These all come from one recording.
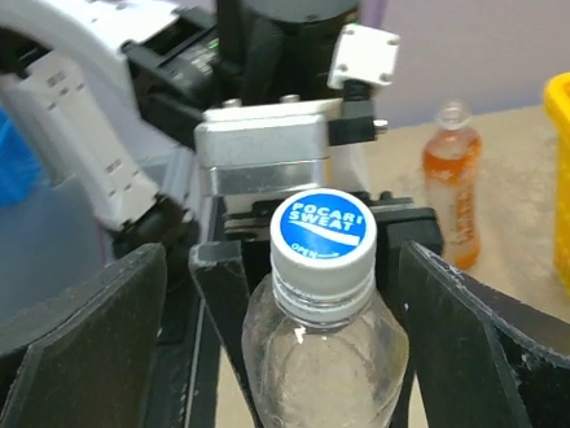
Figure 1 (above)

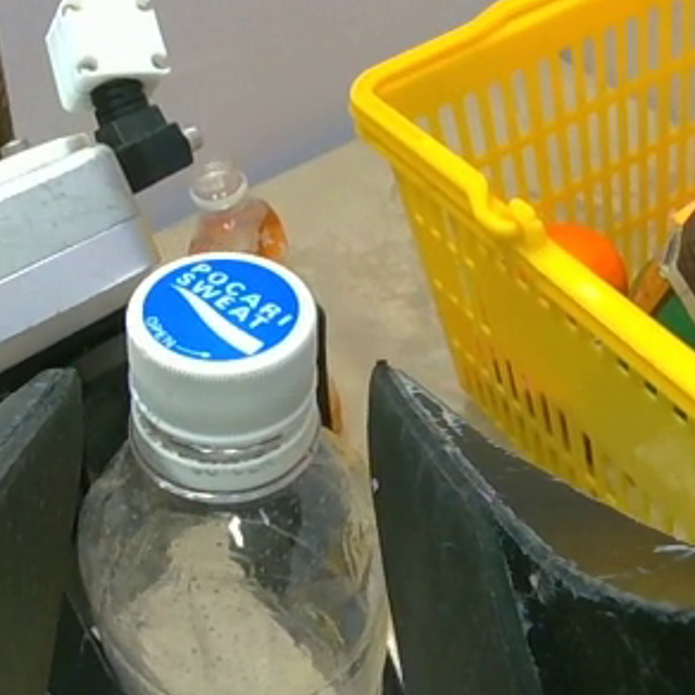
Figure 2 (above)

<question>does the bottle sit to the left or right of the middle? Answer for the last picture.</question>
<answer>Left.</answer>
